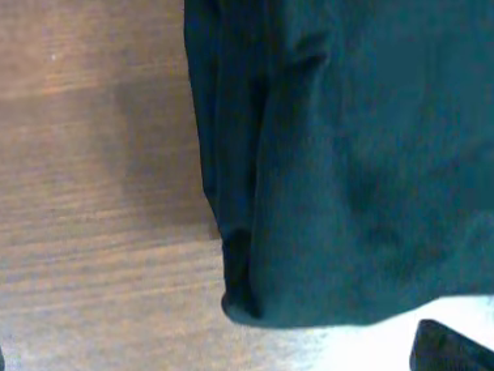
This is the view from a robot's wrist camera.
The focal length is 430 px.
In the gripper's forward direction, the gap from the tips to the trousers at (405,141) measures 12.2 cm.
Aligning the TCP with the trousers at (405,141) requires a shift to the right.
